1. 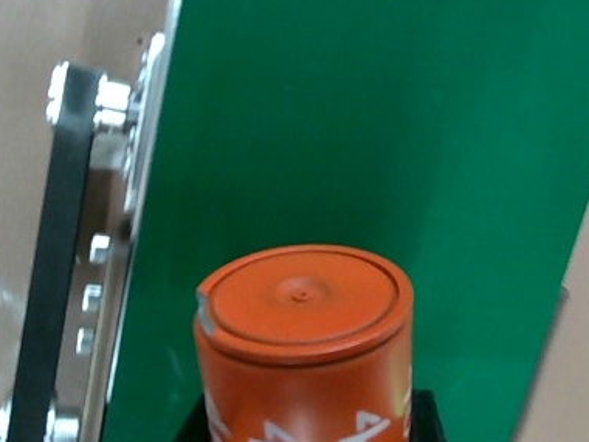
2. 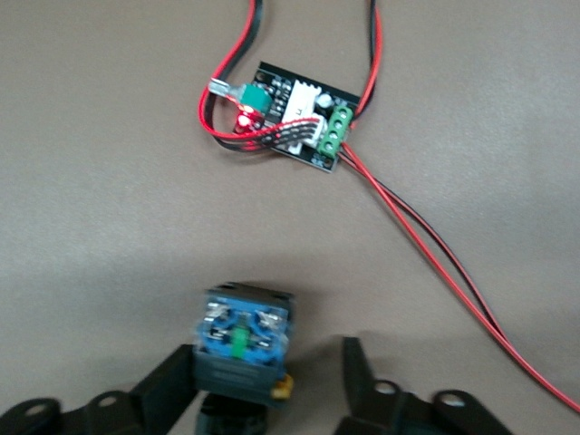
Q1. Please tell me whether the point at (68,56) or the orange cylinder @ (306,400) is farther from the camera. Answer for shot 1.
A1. The point at (68,56) lies farther out.

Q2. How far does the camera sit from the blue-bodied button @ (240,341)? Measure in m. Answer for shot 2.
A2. It's 0.128 m away.

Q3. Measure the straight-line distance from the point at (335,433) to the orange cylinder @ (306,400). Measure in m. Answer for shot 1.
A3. Roughly 0.009 m in a straight line.

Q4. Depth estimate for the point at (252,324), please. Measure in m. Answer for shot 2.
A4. Looks like 0.128 m.

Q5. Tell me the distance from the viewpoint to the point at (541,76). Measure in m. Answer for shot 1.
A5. It's roughly 0.182 m from the lens.

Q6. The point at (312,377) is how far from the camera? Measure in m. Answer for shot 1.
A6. 0.109 m or so.

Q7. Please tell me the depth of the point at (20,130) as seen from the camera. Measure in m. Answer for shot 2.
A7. Roughly 0.173 m from the viewpoint.

